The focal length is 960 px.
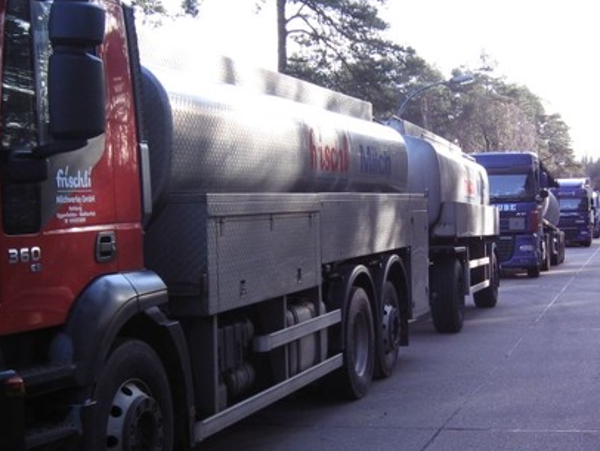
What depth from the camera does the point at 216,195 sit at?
6.18 meters

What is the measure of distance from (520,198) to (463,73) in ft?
176

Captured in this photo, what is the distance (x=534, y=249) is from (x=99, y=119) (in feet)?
70.5

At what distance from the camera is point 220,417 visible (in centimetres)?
625

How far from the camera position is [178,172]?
6.17 metres

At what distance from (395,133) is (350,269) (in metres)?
3.11

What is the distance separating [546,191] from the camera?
1028 inches

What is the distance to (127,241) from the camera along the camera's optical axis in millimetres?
5571

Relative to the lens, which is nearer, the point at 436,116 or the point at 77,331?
the point at 77,331

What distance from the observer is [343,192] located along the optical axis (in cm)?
911

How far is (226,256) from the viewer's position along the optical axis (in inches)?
248

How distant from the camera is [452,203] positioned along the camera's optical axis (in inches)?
544

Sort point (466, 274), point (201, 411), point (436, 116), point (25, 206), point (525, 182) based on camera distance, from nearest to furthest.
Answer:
point (25, 206) → point (201, 411) → point (466, 274) → point (525, 182) → point (436, 116)

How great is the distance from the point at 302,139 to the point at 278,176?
2.06ft

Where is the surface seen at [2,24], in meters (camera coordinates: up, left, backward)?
(0.95, 1.40, -4.68)

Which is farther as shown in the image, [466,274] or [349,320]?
[466,274]

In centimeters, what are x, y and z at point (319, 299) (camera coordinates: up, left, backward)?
(-64, -17, -830)

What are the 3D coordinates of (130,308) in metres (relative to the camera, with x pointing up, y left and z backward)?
(-0.45, 0.92, -5.32)

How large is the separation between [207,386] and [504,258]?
1957 cm

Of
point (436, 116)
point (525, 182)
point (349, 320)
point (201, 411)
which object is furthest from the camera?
point (436, 116)

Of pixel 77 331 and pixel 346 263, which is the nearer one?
pixel 77 331

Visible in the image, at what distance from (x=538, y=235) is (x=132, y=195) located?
830 inches

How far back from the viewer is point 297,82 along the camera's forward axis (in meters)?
9.05
